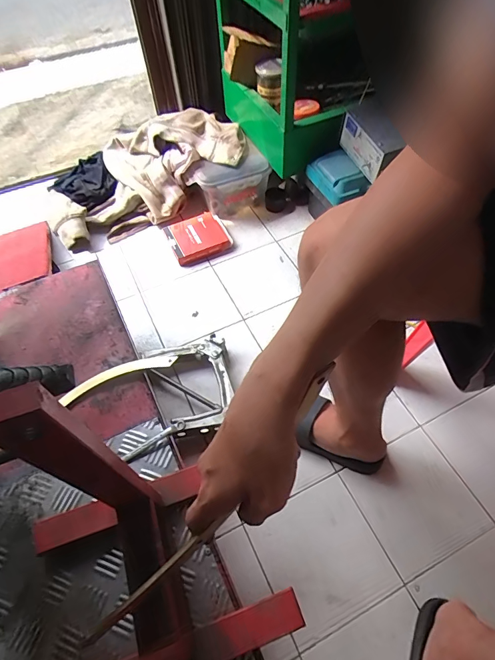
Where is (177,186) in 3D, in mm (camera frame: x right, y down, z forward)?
(-192, -392, 1052)

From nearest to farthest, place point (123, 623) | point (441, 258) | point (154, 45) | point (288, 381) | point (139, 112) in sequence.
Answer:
point (288, 381) → point (441, 258) → point (123, 623) → point (154, 45) → point (139, 112)

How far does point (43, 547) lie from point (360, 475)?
1.737 feet

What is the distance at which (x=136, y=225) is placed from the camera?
1079 millimetres

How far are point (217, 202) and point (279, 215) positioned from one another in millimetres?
178

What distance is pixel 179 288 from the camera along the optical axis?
1.003 m

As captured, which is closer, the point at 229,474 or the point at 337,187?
the point at 229,474

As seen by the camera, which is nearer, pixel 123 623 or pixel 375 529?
pixel 123 623

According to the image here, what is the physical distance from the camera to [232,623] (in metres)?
0.442

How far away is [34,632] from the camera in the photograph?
46.5 centimetres

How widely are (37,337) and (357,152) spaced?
0.786m

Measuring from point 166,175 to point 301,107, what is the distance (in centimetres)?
39.5

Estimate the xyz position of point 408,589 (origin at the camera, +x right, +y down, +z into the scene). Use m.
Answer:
(0.261, 0.420, 0.625)

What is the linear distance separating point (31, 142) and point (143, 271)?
73.6 cm

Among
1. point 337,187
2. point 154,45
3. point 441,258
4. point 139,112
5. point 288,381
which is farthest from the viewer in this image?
point 139,112

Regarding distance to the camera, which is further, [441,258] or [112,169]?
[112,169]

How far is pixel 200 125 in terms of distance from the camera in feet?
3.415

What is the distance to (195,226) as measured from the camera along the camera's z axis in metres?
1.055

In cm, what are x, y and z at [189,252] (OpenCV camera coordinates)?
(-15.9, -21.1, 104.9)

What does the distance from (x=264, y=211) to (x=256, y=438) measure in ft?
3.177

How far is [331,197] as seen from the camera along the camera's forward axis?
920 millimetres

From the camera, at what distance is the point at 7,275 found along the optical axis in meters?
0.833

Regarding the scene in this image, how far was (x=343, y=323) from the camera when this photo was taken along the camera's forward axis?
269 millimetres
